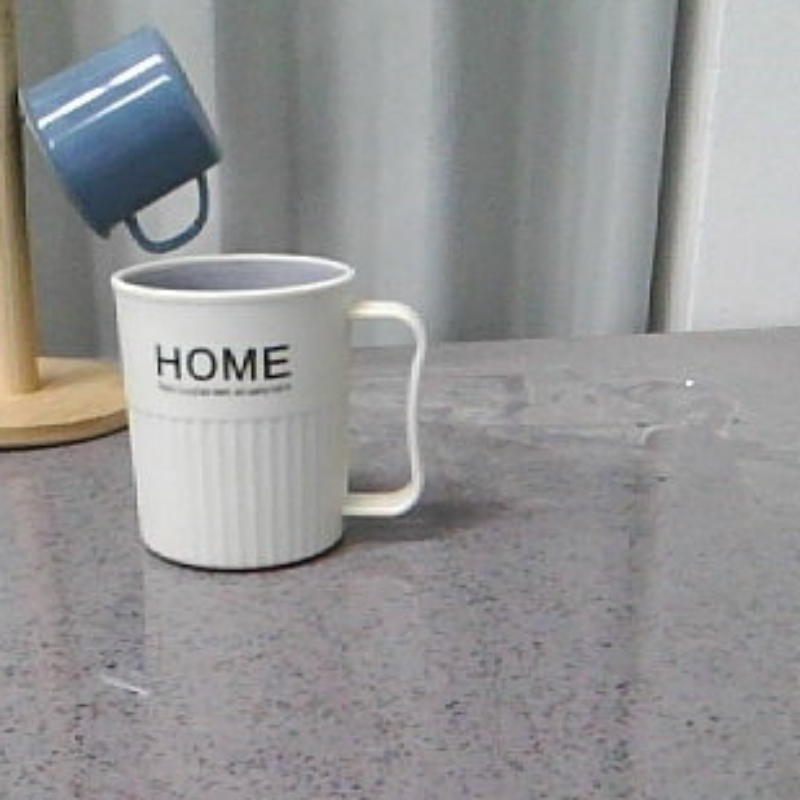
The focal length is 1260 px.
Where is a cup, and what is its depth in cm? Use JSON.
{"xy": [234, 340], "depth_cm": 38.4}
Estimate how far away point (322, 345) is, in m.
0.40
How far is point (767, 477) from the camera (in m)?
0.51
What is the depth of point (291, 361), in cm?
39.2
